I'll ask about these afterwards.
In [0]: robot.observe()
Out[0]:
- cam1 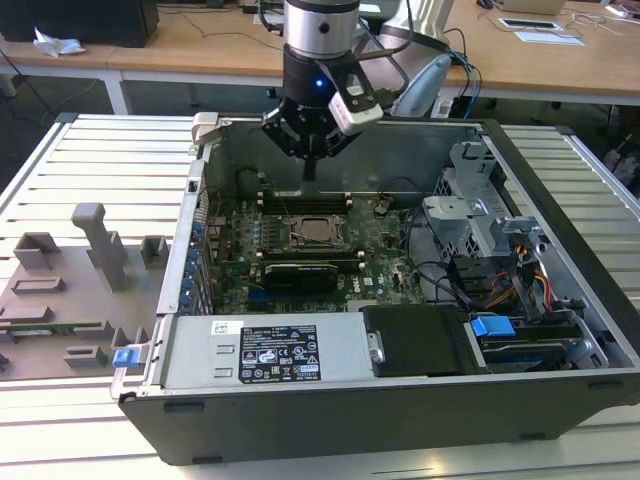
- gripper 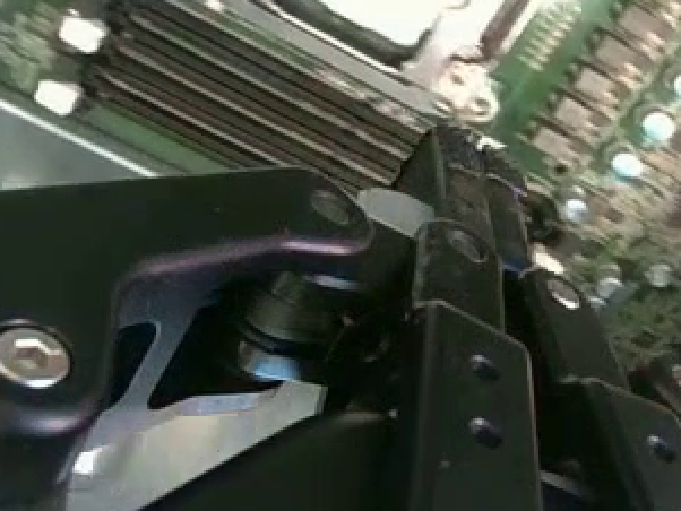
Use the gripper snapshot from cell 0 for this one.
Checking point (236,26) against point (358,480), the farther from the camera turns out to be point (236,26).
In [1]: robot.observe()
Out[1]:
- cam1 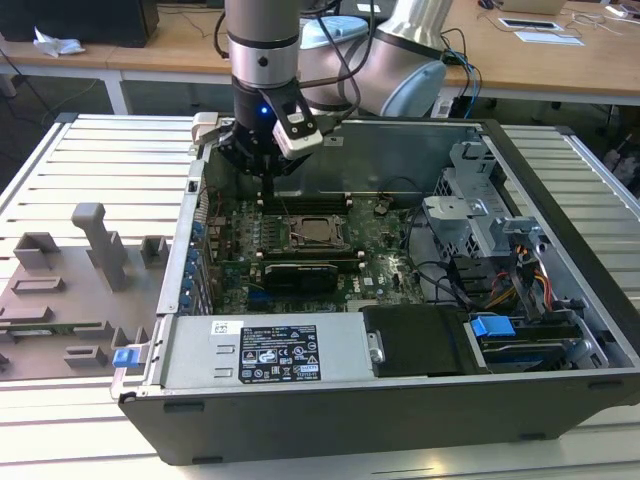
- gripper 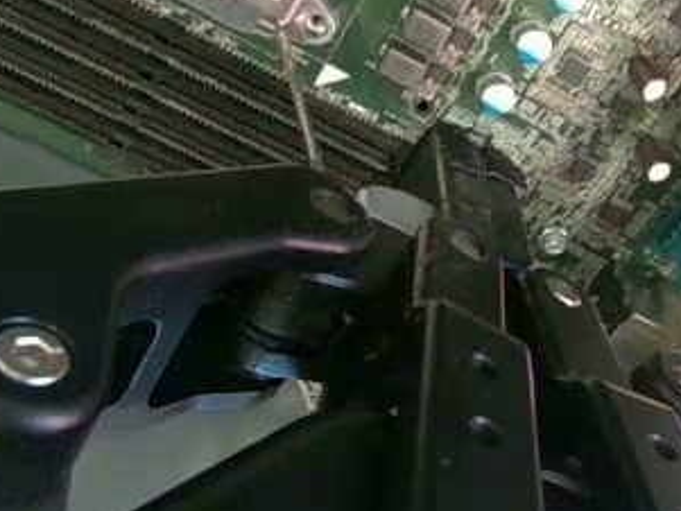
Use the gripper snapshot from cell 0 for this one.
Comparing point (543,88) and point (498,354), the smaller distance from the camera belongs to point (498,354).
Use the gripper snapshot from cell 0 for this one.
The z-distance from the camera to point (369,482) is 8.0 cm.
